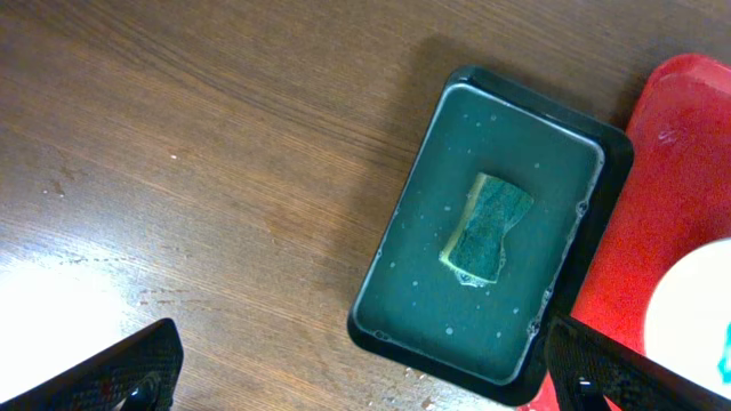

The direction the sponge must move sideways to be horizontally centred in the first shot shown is left.
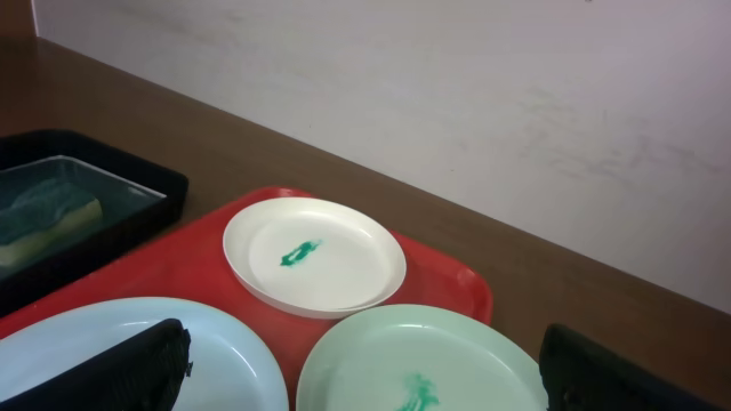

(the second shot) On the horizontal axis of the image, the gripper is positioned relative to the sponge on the right.
